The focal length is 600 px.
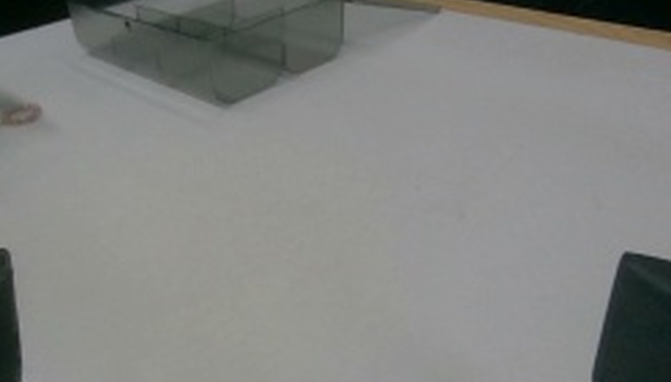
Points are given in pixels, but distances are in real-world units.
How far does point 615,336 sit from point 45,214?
10.41 inches

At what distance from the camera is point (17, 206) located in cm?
28.2

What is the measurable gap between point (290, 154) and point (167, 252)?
0.328 ft

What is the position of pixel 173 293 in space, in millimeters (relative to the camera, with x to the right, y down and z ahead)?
(-64, 40, 227)

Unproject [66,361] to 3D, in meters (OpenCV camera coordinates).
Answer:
(-0.095, 0.060, 0.195)

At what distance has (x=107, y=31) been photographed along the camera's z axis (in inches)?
16.72

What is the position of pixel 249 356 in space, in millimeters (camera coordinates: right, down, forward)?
(-30, 57, 199)

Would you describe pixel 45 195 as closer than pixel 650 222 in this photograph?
No

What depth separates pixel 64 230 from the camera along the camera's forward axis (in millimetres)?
263

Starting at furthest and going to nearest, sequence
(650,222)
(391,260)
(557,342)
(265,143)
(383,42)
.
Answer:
(383,42) > (265,143) > (650,222) > (391,260) > (557,342)

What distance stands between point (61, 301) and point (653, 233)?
0.790 ft

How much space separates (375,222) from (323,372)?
0.296 feet

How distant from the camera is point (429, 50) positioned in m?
0.451

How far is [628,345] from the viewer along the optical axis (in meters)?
0.078

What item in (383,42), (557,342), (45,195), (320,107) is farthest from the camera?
(383,42)

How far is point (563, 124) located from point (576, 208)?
0.276ft

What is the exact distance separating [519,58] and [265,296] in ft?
0.930

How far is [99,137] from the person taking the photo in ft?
1.127

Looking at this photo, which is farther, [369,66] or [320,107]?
[369,66]

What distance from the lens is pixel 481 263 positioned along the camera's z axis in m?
0.243

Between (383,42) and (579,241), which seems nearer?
(579,241)

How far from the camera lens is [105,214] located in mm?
275

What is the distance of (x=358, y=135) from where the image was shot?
341mm
